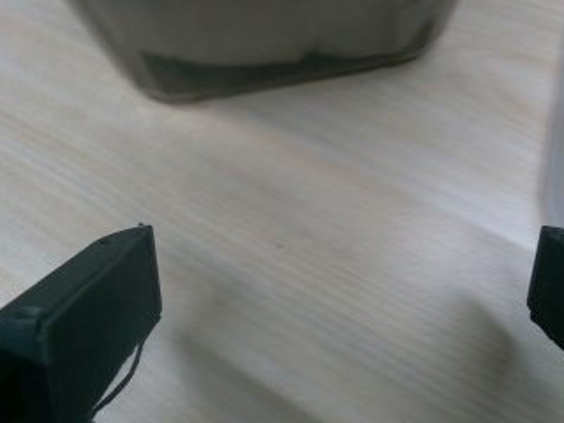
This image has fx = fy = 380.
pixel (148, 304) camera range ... 3.1 inches
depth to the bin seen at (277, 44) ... 4.9 inches
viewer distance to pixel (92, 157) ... 5.4 inches
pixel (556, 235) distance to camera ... 3.0 inches
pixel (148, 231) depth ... 3.2 inches
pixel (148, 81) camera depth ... 5.3 inches
